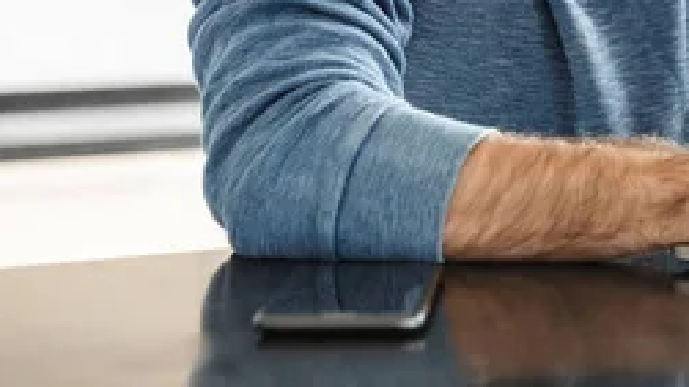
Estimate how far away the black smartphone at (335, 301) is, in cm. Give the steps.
Opposite edges: (253, 313), (433, 312)
Actual size across the line of sight: about 9.2 cm
Apparent size = sqrt((433 - 253)^2 + (313 - 312)^2) = 180 px
Focal length: about 3820 px
Distance = focal length * actual size / apparent size = 3820 * 9.2 / 180 = 195.2 cm
